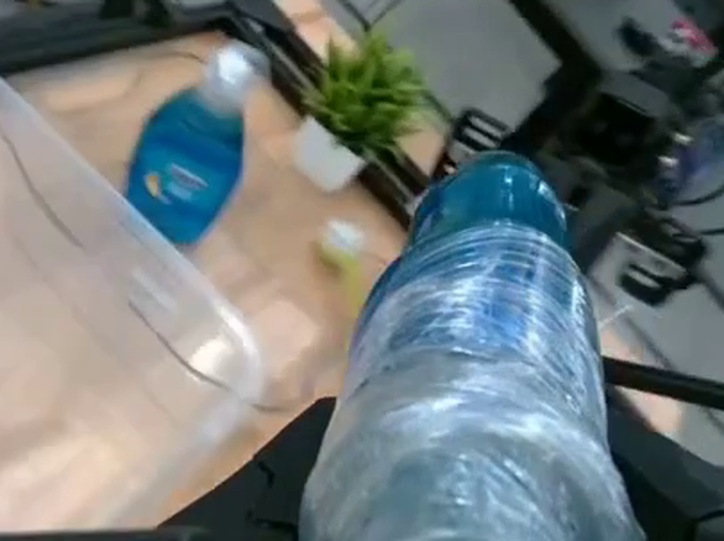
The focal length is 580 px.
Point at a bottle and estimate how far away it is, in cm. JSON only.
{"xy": [185, 170], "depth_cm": 40.8}
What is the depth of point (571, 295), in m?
0.094
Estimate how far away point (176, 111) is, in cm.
38.1
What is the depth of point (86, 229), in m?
0.431
